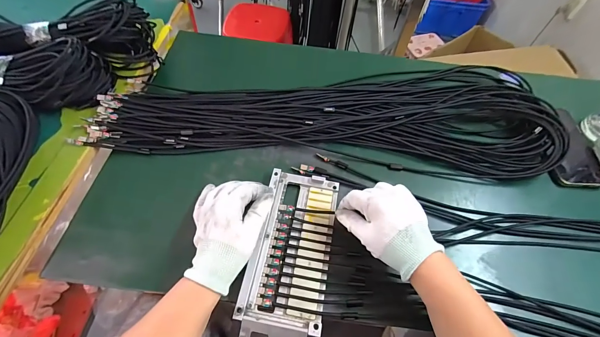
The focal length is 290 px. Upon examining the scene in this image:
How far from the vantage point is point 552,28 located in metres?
1.243

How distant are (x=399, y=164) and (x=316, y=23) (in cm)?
72.6

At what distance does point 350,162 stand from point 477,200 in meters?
0.204

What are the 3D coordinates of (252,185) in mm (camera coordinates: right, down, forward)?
(-62, 23, 382)

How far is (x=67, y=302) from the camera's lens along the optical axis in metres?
0.630

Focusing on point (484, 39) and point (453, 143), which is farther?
point (484, 39)

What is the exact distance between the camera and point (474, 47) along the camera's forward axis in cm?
144.2

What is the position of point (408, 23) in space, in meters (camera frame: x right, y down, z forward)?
(0.371, -0.494, 0.997)

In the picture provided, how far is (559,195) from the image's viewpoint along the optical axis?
0.459m

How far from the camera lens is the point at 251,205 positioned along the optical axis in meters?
0.370

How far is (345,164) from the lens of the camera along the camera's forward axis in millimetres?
456

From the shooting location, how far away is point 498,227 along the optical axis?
409 mm

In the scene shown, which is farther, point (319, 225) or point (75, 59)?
point (75, 59)

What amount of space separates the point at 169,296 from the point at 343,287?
0.649ft

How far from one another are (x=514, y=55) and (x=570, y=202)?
3.387ft

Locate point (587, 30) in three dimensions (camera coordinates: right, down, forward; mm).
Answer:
(1099, -526, 1115)

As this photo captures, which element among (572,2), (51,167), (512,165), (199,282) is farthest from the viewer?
(572,2)

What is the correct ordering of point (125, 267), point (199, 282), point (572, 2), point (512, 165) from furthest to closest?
point (572, 2), point (512, 165), point (125, 267), point (199, 282)

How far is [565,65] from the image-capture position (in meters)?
1.069

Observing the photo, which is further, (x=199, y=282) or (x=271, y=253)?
(x=271, y=253)

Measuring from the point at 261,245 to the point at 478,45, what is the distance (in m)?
1.557

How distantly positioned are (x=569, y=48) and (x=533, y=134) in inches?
44.71

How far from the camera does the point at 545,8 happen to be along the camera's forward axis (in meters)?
1.281
